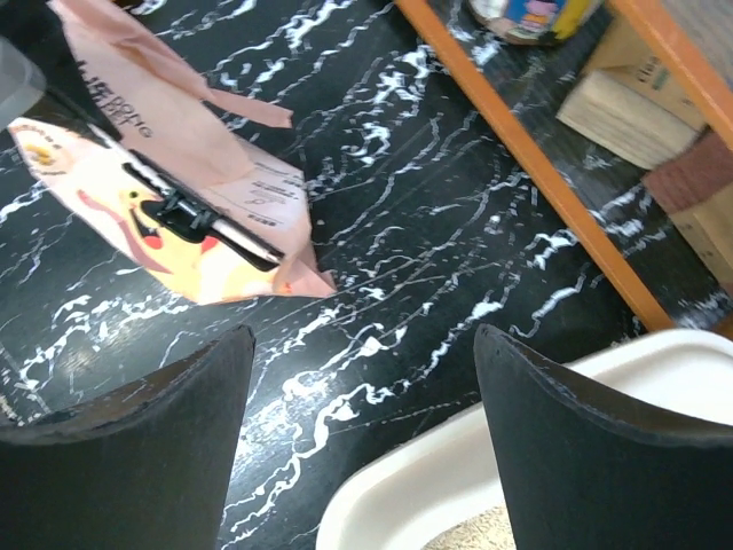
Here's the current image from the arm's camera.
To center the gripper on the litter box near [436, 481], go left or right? right
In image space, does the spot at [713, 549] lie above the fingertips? no
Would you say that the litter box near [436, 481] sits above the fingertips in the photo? no
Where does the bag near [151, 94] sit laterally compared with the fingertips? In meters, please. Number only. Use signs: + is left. +0.135
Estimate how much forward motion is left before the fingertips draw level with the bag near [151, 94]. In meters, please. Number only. 0.187
